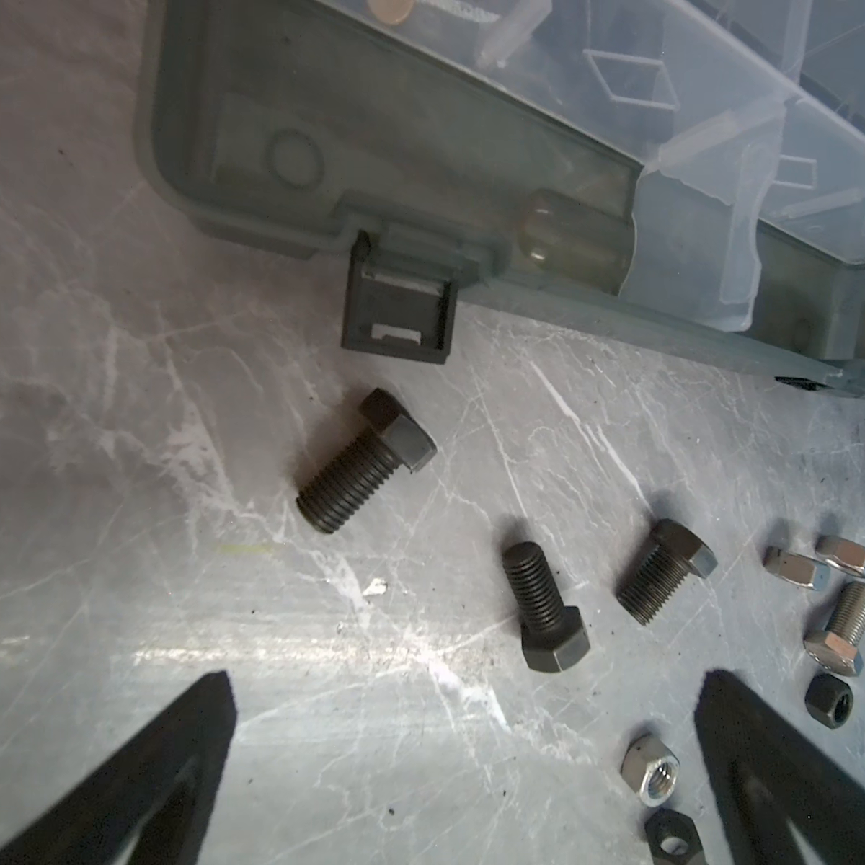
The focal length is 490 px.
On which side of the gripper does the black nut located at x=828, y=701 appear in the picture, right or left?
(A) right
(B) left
A
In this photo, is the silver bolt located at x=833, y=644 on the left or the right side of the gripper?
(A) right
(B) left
A
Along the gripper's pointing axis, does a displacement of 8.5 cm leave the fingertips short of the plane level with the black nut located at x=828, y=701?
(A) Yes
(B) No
A
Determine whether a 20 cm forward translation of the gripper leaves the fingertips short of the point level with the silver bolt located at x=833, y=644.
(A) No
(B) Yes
A
